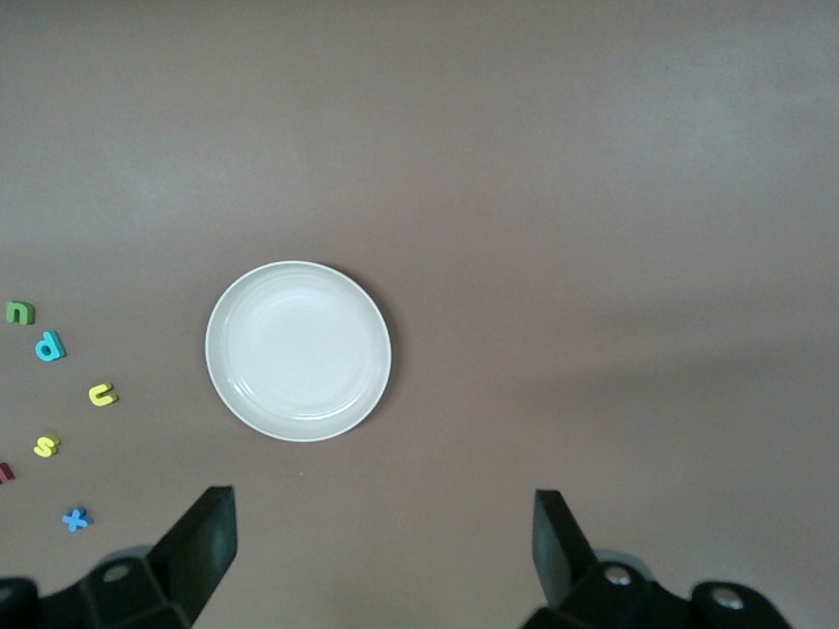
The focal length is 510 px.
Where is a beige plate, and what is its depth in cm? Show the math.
Position in the image: (299, 351)
Endpoints: (205, 351), (391, 351)
Size in the image = 391 − 205 = 186 px
Physical size ≈ 20.0 cm
Distance = focal length × physical size / size in the image = 510 × 20.0 / 186 = 54.8 cm
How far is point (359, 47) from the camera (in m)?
0.503
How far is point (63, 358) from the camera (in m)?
0.571
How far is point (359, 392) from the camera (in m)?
0.558
